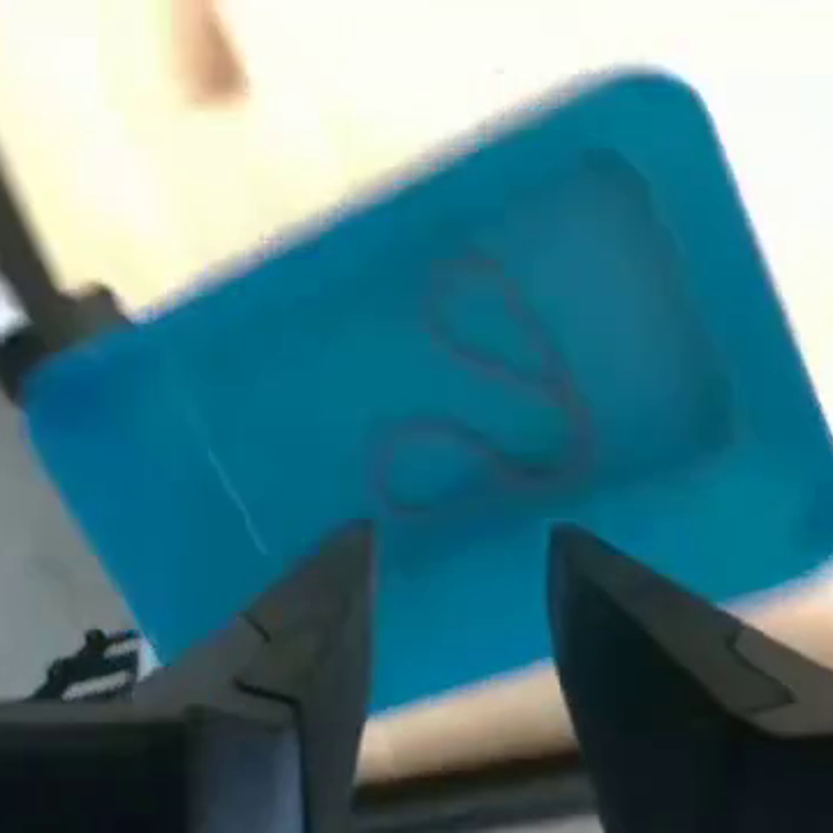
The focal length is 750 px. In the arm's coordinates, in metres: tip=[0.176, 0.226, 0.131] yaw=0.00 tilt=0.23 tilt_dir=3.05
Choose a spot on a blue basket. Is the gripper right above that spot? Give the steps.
Blue basket: at (498, 362)
Going straight down, the gripper lands at: (528, 340)
Gap right in the picture ≈ -0.009 m
Gap up in the picture ≈ -0.008 m
Picture right, in the arm's axes = (cos(yaw), sin(yaw)) = (cos(0.00), sin(0.00)) = (1.000, 0.000)
Picture up, in the arm's axes = (-sin(yaw), cos(yaw)) = (0.000, 1.000)
Move = gap right × picture right + gap up × picture up = -0.009 × (1.000, 0.000) + (-0.008) × (0.000, 1.000) = (-0.009, -0.008) m
Target = tip + move = (0.176, 0.226) + (-0.009, -0.008) = (0.167, 0.218) m
Distance to move = √((-0.009)² + (-0.008)²) = 0.012 m
Lined up (within 0.02 m)? 0.012 < 0.02, so yes
